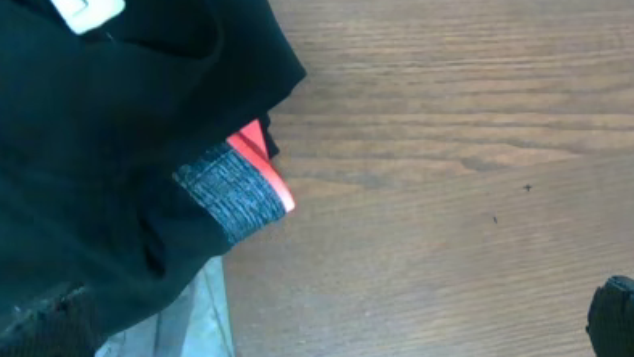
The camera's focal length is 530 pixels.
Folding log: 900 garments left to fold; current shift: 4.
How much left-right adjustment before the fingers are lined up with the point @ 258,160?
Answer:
About 5.0 cm to the left.
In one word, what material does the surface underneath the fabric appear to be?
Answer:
Wood
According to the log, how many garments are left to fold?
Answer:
There are 900 garments left to fold.
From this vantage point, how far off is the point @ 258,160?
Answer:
I'd estimate 29.7 cm.
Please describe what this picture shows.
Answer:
The picture shows a heap of mostly dark fabric, with some red, patterned and pale portions, lying on a brown wood-grain surface.
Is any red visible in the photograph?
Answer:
Yes, a red strip is visible.
